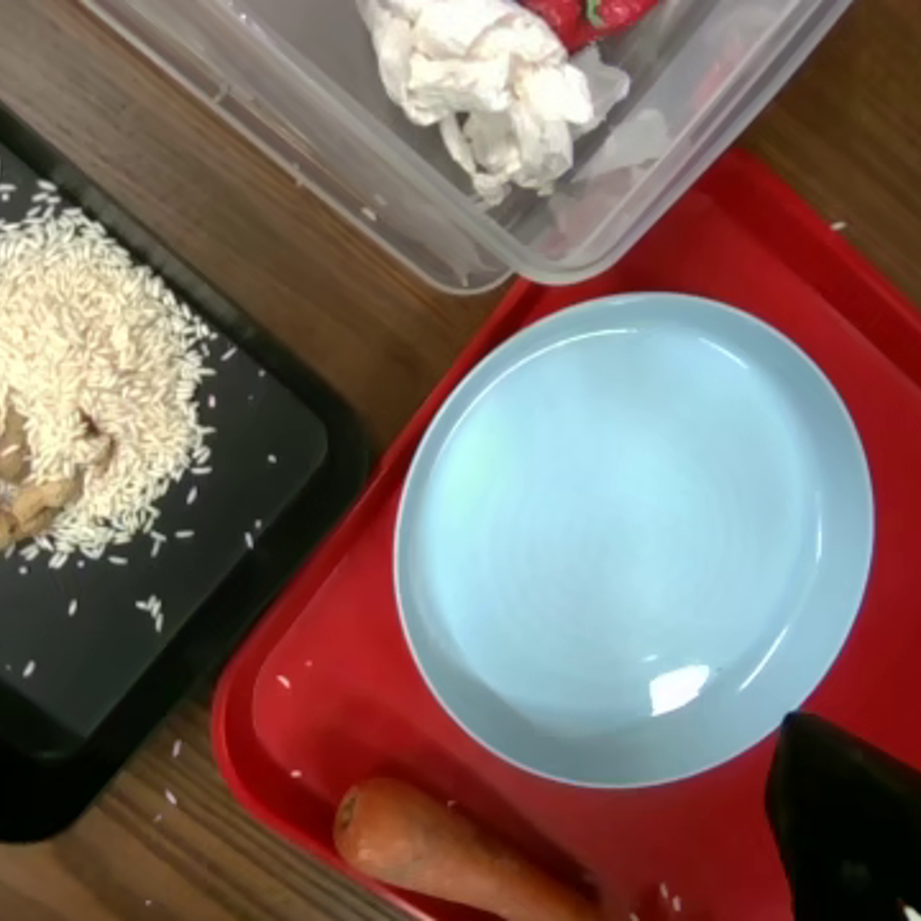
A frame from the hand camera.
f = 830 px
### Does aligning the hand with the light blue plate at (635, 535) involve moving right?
Yes

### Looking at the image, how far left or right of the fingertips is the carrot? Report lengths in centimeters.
1.3 centimeters to the right

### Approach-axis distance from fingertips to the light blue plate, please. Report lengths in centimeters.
20.8 centimeters

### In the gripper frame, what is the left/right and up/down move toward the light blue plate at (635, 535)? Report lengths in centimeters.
10.3 centimeters to the right, 9.6 centimeters down

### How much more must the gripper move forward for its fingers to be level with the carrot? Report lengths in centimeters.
13.4 centimeters

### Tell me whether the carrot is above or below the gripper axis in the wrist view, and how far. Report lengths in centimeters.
17.8 centimeters down

